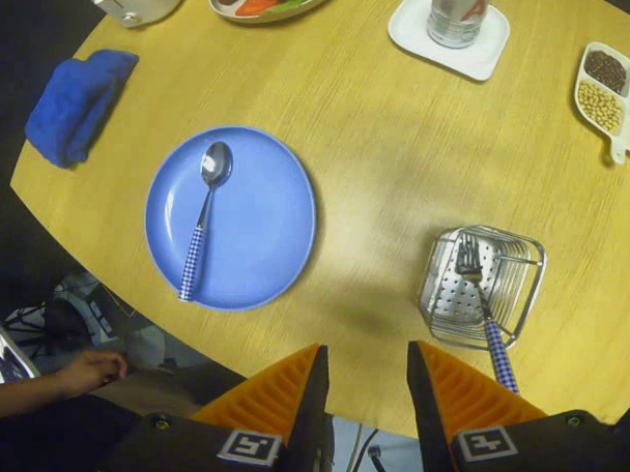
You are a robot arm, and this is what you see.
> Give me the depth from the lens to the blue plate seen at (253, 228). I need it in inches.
That's 14.0 in.
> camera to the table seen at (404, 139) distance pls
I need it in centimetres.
Approximately 33.2 cm.
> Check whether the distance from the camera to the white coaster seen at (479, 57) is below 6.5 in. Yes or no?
No
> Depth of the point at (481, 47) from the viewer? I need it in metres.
Around 0.311 m.
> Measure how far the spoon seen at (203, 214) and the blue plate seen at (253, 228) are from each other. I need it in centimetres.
My estimate is 6.1 cm.
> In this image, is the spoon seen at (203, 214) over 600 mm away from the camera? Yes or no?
No
